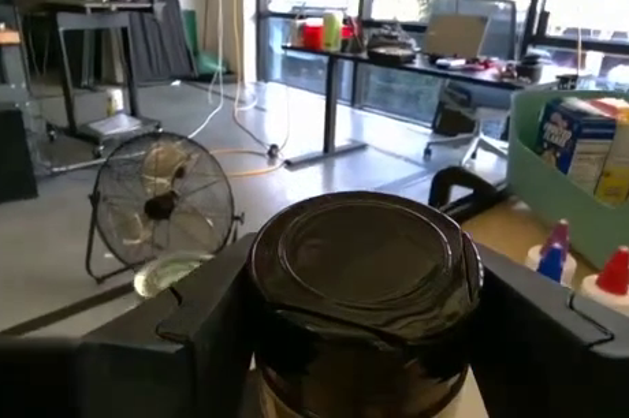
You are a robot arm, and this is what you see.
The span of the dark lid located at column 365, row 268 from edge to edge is 4.4 cm.
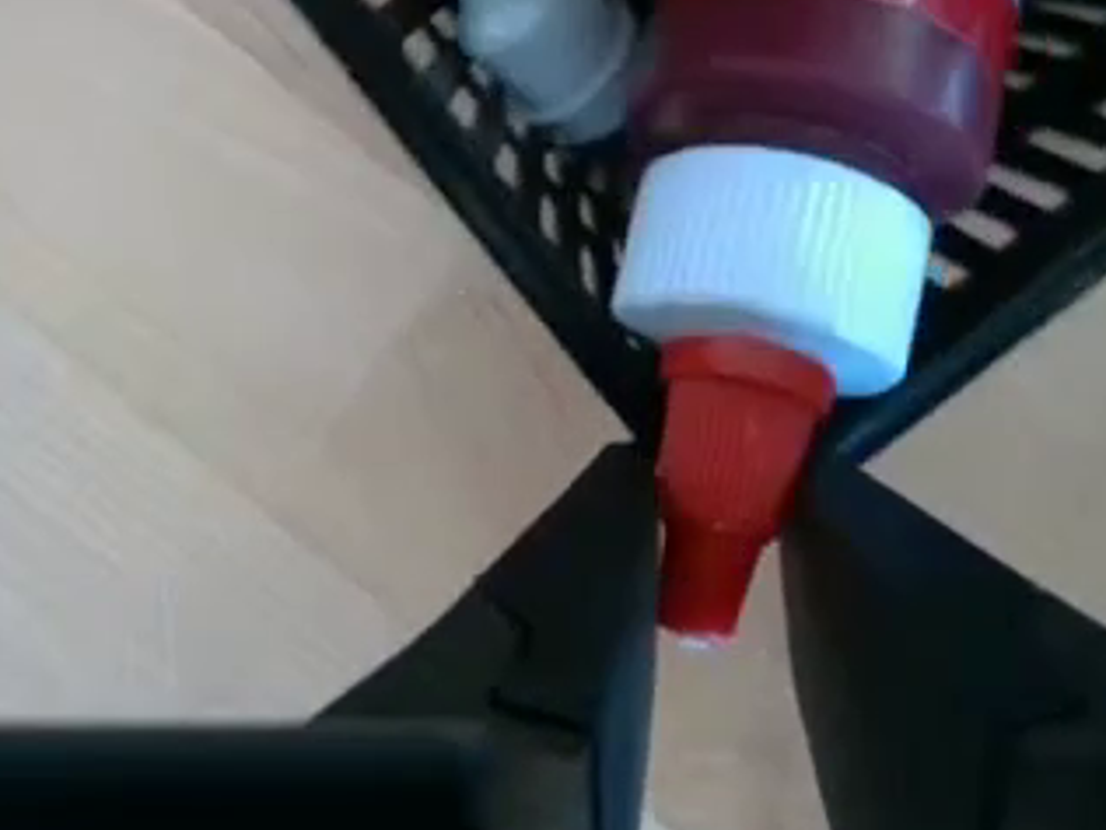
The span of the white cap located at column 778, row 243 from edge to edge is 1.6 cm.
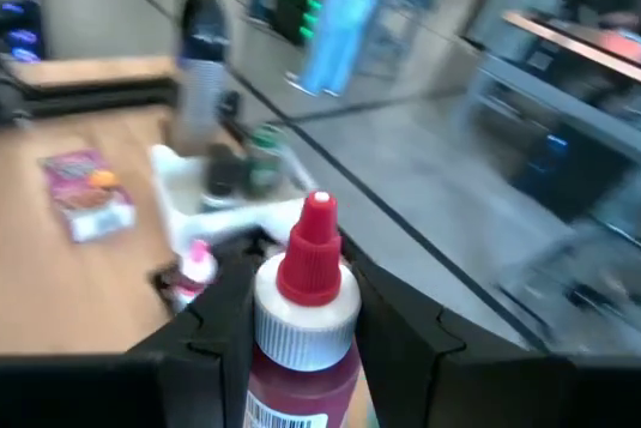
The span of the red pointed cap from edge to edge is 1.1 cm.
